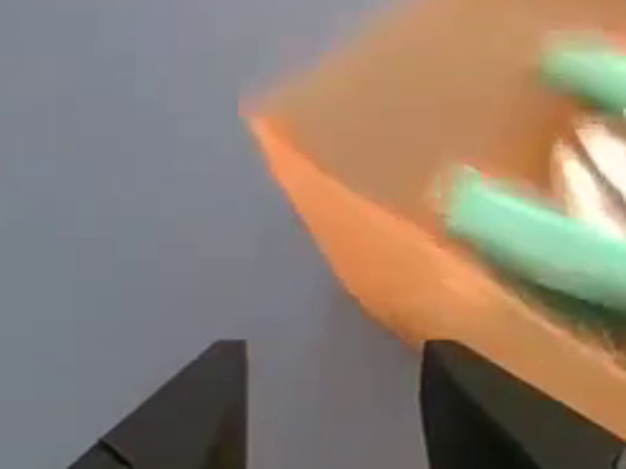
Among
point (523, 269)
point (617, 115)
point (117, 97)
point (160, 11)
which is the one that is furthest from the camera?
point (160, 11)

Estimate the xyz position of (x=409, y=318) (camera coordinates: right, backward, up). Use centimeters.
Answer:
(2.6, -22.6, -2.3)

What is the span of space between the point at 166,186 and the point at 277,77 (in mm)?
72

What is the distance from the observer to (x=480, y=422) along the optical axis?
8.6cm

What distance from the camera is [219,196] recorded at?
30.9 centimetres

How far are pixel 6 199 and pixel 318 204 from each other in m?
0.177

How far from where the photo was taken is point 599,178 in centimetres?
23.5

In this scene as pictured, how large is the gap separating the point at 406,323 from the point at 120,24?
0.266 metres

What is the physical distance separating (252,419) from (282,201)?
0.090 metres

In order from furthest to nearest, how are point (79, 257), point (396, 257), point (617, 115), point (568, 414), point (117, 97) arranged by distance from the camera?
1. point (117, 97)
2. point (79, 257)
3. point (617, 115)
4. point (396, 257)
5. point (568, 414)

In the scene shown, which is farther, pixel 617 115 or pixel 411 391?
pixel 617 115

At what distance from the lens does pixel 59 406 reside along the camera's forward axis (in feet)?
0.839

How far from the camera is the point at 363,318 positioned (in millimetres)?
253

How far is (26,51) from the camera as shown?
42.6cm

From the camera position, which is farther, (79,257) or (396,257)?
(79,257)

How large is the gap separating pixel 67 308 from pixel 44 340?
1.5 centimetres

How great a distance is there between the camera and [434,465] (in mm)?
100

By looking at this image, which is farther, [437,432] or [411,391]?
[411,391]

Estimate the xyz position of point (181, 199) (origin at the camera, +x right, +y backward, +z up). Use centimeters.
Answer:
(-5.1, -31.3, 1.3)

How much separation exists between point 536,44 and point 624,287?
11.2 centimetres

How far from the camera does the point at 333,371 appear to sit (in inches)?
9.53

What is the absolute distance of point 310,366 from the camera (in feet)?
0.805

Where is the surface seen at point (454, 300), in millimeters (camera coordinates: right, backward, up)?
(32, -191, -15)
